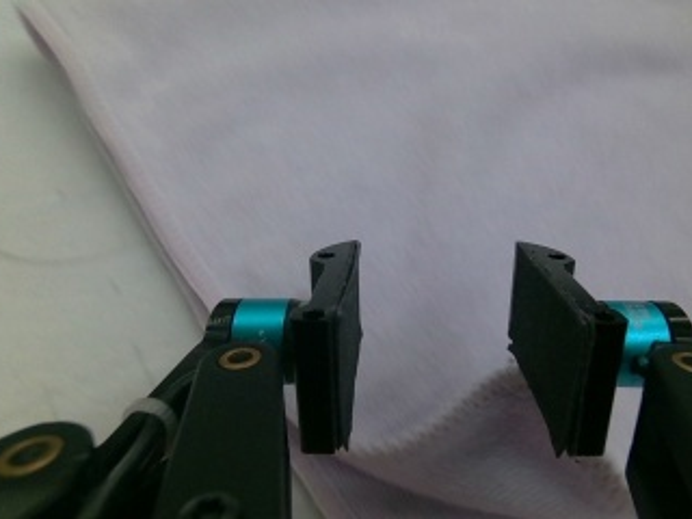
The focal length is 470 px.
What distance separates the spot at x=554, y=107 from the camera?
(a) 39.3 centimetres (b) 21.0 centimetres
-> (b) 21.0 centimetres
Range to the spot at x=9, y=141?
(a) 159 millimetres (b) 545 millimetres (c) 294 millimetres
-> (a) 159 millimetres
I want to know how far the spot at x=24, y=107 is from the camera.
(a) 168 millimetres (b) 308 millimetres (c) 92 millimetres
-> (a) 168 millimetres
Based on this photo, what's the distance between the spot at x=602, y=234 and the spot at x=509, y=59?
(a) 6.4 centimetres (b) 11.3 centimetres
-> (b) 11.3 centimetres
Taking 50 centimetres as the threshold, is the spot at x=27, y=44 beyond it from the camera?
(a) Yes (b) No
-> (b) No
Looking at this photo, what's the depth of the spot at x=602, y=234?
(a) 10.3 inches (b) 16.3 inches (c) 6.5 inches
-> (c) 6.5 inches
